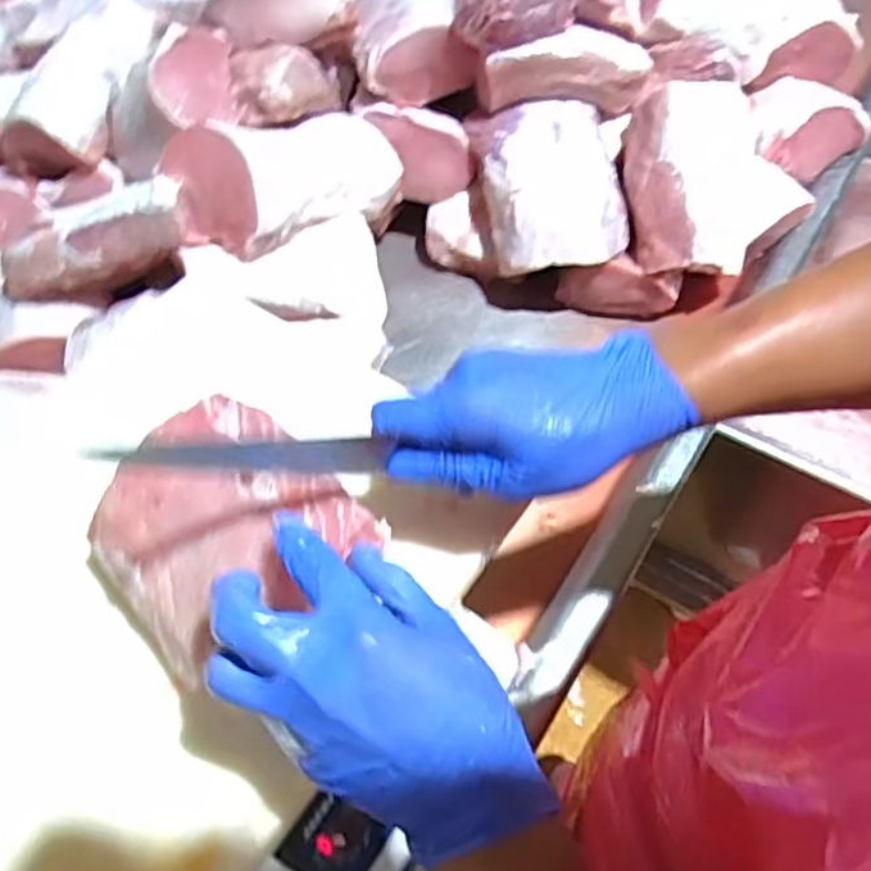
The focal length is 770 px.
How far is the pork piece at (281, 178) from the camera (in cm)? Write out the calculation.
Endpoints: (163, 175), (396, 153)
True size ≈ 21.3 cm
Apparent size = √((396 - 163)² + (175 - 153)²) = 234 px
Depth = focal length · true size / apparent size = 770 · 21.3 / 234 = 70.1 cm
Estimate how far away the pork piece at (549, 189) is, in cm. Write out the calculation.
Endpoints: (536, 101), (568, 268)
True size ≈ 16.3 cm
Apparent size = √((568 - 536)² + (268 - 101)²) = 170 px
Depth = focal length · true size / apparent size = 770 · 16.3 / 170 = 73.8 cm
